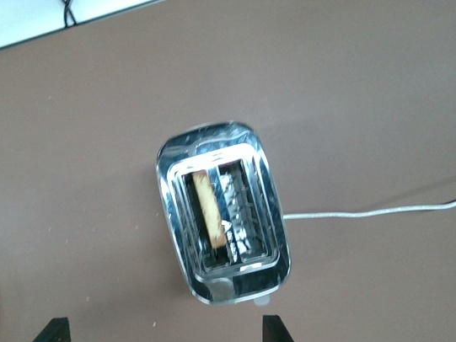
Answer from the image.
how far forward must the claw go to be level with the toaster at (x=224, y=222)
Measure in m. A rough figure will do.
0.29 meters more.
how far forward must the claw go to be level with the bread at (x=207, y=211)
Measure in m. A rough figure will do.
0.29 meters more.
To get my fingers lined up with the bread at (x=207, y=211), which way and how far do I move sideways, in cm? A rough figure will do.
Roughly 4 centimeters to the right for the bread at (x=207, y=211).
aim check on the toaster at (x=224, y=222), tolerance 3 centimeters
No
